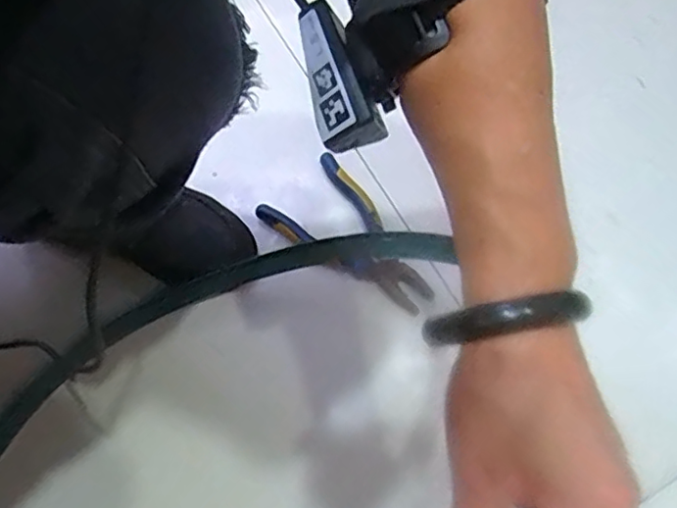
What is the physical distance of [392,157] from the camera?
64.9 centimetres

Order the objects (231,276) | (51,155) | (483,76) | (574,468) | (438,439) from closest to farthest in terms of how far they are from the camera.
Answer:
(574,468), (483,76), (51,155), (438,439), (231,276)

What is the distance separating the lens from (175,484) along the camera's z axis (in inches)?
21.03

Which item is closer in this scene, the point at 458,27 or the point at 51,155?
the point at 458,27

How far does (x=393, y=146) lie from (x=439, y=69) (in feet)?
1.33

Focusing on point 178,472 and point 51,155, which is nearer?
point 51,155

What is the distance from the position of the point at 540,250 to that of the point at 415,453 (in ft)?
1.11

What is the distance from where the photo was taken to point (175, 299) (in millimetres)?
590

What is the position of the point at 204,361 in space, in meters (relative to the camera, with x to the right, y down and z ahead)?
(-0.124, 0.100, 0.574)

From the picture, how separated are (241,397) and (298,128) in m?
0.30

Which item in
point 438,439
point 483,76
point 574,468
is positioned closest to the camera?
point 574,468

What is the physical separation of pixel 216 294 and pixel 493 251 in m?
0.40

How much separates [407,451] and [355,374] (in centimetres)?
8.1

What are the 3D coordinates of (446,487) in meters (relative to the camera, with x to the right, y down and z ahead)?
(0.090, 0.194, 0.507)

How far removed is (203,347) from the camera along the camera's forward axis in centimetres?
57.9

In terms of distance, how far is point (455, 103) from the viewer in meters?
0.24

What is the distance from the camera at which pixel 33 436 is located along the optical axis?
54.1 centimetres

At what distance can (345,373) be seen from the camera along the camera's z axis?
56.1 cm

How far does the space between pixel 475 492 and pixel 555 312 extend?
7.3cm

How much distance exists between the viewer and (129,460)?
21.21 inches

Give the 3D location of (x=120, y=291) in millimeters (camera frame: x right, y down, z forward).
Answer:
(-206, 35, 585)

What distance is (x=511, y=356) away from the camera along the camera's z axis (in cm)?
22.1
